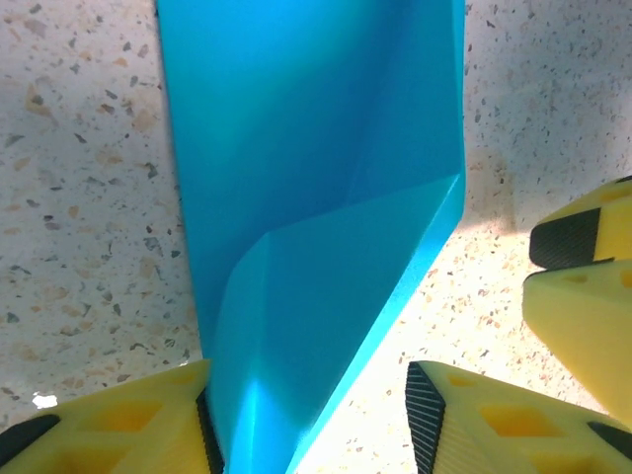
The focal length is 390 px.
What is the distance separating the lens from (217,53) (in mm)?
94

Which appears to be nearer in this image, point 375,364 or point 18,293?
point 18,293

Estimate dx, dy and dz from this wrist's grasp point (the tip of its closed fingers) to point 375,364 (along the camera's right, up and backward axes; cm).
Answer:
(2.0, -1.1, -4.3)

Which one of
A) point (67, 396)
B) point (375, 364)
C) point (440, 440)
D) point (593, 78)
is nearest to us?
point (440, 440)

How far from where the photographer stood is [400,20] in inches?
4.40

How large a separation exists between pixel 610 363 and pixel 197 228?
0.103 m

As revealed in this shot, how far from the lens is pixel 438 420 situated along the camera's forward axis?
0.074 metres

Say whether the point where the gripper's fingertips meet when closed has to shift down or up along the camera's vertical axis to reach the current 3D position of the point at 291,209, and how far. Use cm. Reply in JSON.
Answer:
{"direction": "up", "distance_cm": 4.2}

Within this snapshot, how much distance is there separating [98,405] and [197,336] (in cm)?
3.8

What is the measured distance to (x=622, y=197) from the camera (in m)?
0.129

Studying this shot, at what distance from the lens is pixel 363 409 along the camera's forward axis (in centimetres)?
13.8

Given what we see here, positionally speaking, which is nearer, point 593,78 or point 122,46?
point 122,46

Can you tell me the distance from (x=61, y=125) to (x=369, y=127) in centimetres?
7.7

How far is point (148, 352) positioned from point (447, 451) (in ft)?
0.247

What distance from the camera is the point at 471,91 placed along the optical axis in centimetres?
13.2

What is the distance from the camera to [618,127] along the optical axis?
0.574 ft

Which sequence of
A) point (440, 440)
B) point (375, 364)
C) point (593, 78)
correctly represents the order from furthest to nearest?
1. point (593, 78)
2. point (375, 364)
3. point (440, 440)

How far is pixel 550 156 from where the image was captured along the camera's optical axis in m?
0.157

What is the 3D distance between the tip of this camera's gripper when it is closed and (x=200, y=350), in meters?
0.036

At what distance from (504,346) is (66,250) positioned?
167 millimetres

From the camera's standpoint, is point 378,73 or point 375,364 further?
point 375,364

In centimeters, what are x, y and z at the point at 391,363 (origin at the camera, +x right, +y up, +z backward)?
(2.7, -4.6, -13.9)

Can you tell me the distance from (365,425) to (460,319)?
5.4 centimetres

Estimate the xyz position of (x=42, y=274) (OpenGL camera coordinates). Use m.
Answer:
(-0.062, -0.009, -0.086)

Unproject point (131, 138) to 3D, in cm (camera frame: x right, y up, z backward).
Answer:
(-4.3, 2.3, -8.9)

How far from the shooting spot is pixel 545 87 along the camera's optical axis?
0.486 feet

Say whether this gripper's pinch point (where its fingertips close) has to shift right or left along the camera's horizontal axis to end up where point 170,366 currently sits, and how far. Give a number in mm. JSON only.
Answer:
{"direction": "left", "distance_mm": 41}
